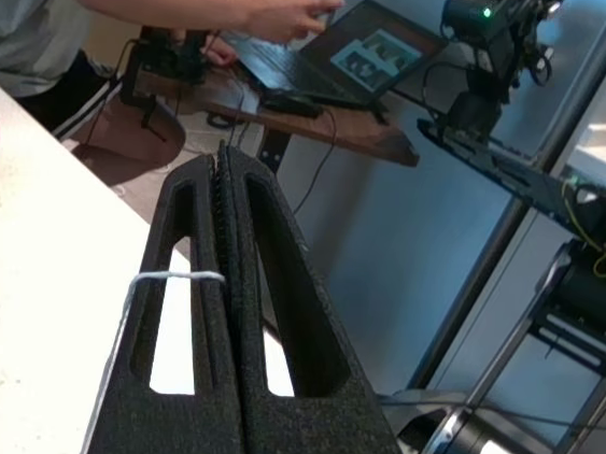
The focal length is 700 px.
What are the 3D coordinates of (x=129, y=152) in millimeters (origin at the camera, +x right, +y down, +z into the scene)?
(-363, -158, 1415)

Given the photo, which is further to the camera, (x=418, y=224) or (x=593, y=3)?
(x=418, y=224)

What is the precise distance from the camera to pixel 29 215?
0.55m

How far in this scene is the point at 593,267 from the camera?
45.20 inches

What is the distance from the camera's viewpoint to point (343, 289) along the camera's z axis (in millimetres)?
1786

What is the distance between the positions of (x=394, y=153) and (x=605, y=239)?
13.18 inches

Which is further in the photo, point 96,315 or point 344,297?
point 344,297

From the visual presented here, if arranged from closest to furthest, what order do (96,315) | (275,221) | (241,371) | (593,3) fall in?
(241,371)
(275,221)
(96,315)
(593,3)

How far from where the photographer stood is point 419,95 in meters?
1.41

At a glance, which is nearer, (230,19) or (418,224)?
(230,19)

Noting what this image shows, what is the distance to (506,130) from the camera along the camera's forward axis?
5.011ft

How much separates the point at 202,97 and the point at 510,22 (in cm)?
48.1

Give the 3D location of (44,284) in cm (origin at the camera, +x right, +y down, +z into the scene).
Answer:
(-18.8, 4.2, 48.5)

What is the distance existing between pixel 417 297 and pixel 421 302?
0.049ft

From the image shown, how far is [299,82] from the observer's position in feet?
4.53

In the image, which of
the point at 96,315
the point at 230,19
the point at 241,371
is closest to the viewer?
the point at 241,371

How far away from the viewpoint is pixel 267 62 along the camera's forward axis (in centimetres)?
142.9

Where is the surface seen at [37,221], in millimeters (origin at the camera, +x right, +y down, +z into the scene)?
(-221, -5, 552)

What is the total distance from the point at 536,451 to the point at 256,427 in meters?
1.18

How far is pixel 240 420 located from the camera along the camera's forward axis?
77mm

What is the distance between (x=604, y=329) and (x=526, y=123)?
504 mm

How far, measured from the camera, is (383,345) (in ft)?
5.66

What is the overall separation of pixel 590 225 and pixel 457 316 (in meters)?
0.53
